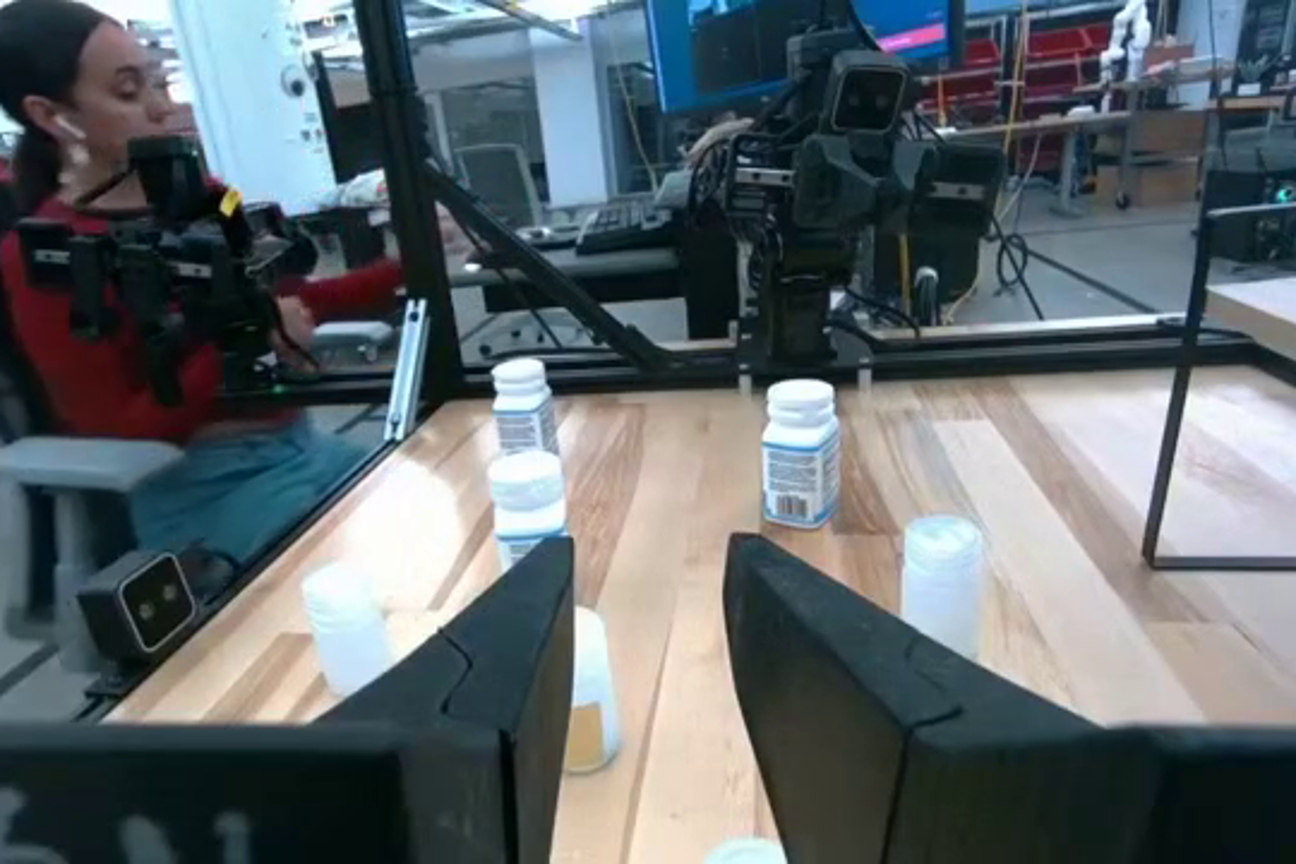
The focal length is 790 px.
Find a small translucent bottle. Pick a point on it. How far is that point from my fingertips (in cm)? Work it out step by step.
Where the fingertips would meet: pixel (651, 574), depth ≈ 10.9 cm
Small translucent bottle: pixel (524, 471), depth ≈ 41.0 cm
Forward = object depth − fingertip depth = 41.0 − 10.9 = 30.1 cm
Right of the fingertips ≈ -3.7 cm
Down from the fingertips ≈ -0.3 cm
Distance = √(forward² + right² + down²) = √(30.1² + (-3.7)² + (-0.3)²) = 30.3 cm
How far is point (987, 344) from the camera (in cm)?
75.3
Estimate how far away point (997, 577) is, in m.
0.41
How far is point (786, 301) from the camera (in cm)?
71.7
